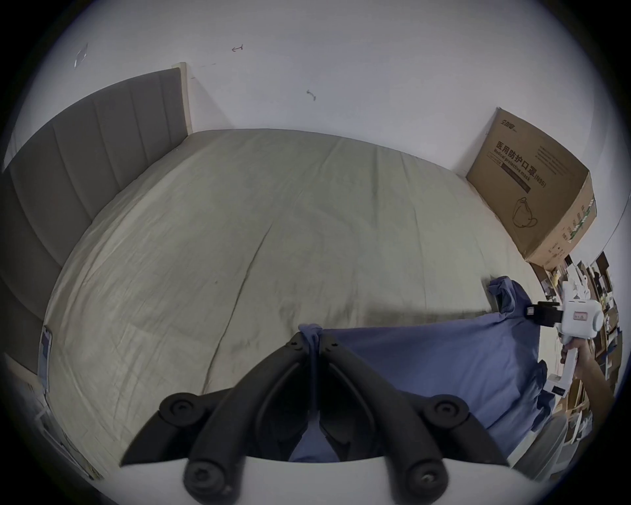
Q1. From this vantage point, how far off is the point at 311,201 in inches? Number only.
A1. 14.6

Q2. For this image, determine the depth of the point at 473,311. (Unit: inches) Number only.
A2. 10.1

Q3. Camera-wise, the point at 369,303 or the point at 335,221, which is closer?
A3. point at 369,303

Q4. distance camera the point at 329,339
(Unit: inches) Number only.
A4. 3.7

